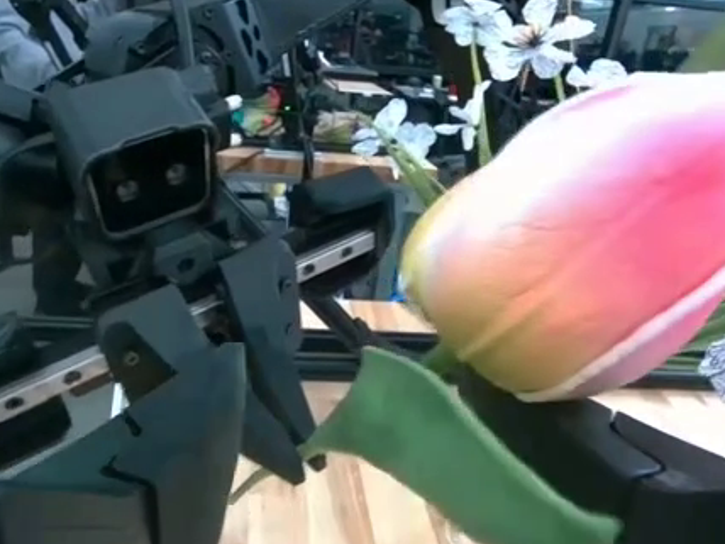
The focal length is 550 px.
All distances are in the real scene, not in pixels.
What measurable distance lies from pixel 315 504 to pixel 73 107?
1.125ft

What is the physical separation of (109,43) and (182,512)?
20.8 cm

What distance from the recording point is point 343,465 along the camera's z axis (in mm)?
455

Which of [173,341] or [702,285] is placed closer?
[702,285]

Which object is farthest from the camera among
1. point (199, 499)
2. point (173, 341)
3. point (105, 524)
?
point (173, 341)

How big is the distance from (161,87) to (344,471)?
36.0 centimetres

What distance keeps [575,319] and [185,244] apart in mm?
124

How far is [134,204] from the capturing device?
0.544ft

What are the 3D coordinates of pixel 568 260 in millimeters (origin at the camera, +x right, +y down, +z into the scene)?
(30, -2, 83)

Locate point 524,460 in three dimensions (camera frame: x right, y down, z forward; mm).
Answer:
(23, 27, 81)

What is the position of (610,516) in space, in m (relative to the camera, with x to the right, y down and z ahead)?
(0.028, 0.027, 0.064)

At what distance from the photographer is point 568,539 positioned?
0.070 m

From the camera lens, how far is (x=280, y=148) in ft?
4.812

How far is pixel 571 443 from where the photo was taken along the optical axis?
0.232ft

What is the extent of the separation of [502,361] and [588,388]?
0.042ft

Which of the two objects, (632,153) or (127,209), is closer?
(632,153)

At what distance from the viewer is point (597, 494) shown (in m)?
0.066

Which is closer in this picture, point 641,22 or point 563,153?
point 563,153

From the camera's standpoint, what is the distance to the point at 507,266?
8.6 cm

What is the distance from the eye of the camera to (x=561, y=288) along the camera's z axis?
0.083 metres

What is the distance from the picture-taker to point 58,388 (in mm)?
173

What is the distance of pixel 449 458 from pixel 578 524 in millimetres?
22

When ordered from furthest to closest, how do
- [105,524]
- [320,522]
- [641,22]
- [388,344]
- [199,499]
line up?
1. [641,22]
2. [388,344]
3. [320,522]
4. [199,499]
5. [105,524]
